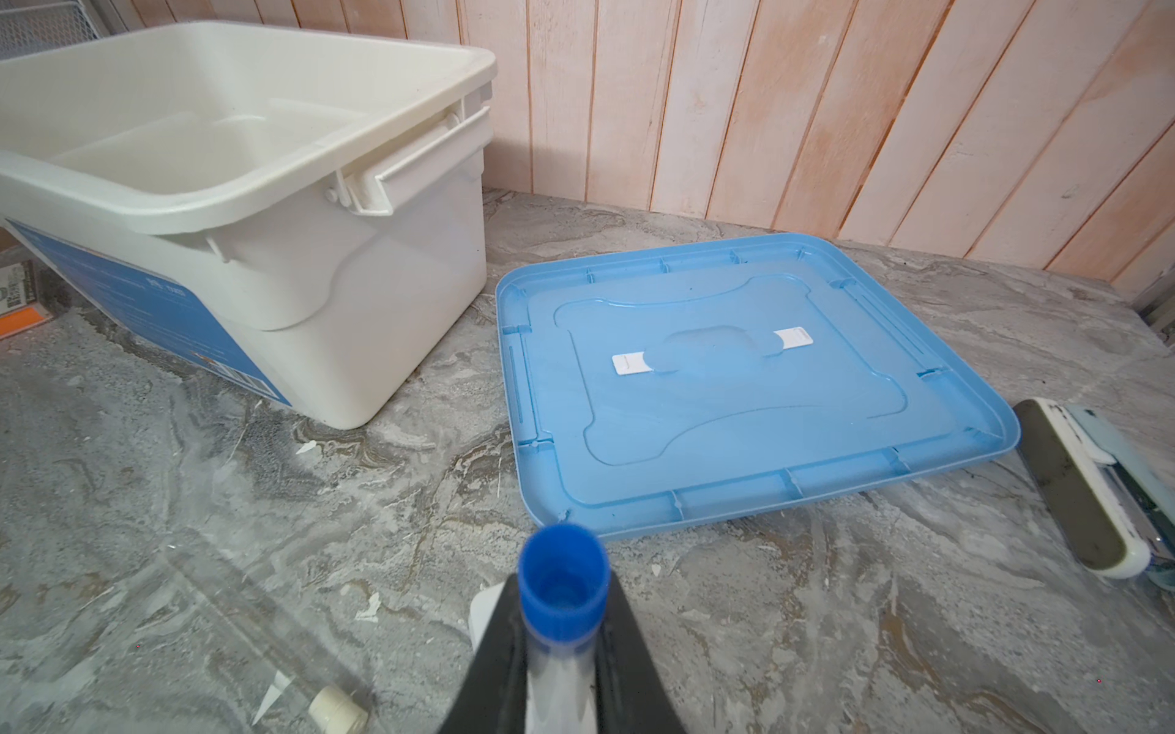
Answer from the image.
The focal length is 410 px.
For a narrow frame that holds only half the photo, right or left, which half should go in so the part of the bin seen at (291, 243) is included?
Left
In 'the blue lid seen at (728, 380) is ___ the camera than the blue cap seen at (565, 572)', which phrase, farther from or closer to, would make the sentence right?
Farther from
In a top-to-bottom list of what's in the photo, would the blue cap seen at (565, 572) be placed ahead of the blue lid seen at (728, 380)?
No
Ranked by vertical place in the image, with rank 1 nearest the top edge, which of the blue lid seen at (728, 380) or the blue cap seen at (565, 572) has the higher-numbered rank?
The blue cap
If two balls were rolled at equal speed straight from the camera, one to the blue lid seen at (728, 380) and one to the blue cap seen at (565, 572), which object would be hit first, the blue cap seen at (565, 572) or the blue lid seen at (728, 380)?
The blue cap
